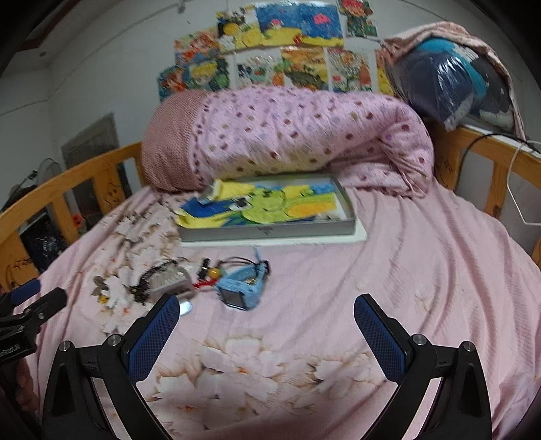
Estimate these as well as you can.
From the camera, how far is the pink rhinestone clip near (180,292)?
I can't spot any pink rhinestone clip.
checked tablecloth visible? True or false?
False
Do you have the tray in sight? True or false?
True
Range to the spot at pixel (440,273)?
About 22.0 cm
